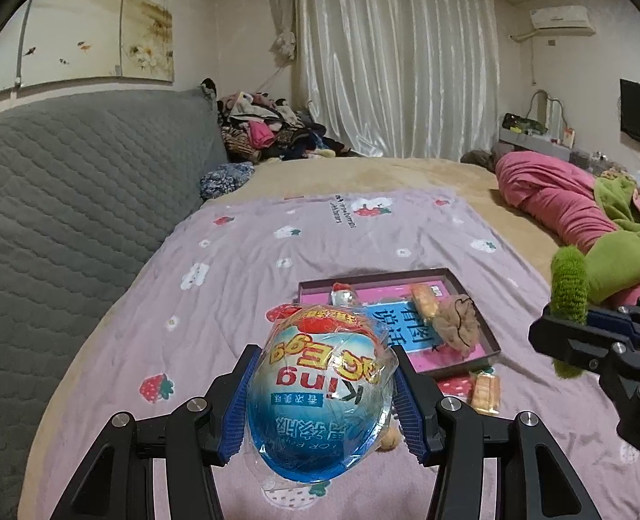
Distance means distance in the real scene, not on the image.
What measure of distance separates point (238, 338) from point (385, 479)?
31.9 cm

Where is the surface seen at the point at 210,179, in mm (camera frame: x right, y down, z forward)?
(-527, -391, 1209)

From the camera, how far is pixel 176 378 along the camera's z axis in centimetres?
35.8

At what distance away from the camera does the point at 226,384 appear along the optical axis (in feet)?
0.27

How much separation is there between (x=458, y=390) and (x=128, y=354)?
0.55 metres

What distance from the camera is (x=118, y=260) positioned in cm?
60.8

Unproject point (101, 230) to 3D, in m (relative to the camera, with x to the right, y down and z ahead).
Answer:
(-0.576, -0.091, 0.550)

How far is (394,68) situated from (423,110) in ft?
1.74

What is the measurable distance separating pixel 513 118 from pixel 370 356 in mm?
3580

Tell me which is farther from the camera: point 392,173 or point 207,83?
point 207,83

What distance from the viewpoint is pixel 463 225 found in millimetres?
735

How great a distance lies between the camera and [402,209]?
0.84m

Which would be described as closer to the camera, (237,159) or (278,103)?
(237,159)

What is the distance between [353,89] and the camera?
7.147 ft

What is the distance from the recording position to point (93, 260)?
510 millimetres

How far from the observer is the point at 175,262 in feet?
2.11

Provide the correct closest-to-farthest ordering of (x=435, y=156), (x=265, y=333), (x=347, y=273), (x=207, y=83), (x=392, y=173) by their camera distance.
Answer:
(x=265, y=333)
(x=347, y=273)
(x=392, y=173)
(x=207, y=83)
(x=435, y=156)

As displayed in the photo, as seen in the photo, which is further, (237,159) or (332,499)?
(237,159)

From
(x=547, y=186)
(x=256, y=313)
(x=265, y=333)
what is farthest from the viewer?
(x=547, y=186)

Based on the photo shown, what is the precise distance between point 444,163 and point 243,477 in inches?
68.23

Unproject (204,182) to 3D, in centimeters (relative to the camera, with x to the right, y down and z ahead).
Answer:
(-55.0, -37.9, 119.8)

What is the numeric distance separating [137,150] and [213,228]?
0.42 metres

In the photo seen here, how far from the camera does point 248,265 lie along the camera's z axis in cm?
62.0
